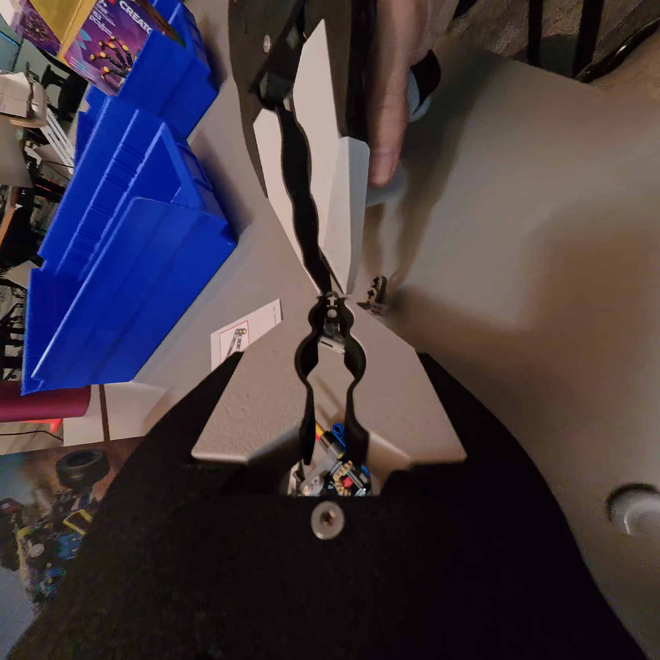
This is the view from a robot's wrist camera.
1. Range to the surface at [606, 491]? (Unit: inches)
about 4.7 in
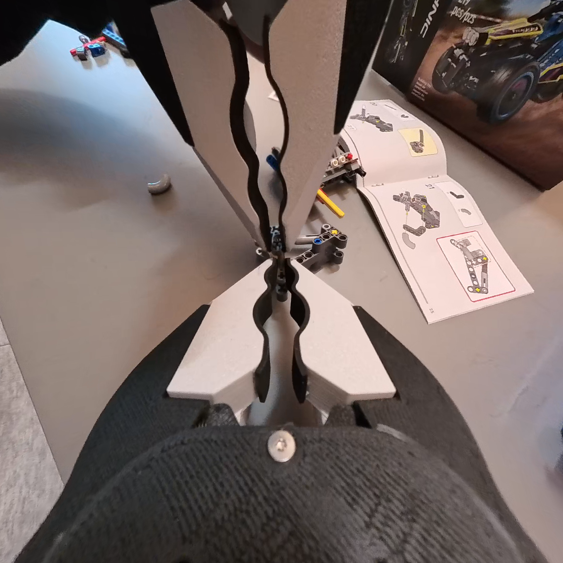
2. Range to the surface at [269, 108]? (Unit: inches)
about 10.5 in
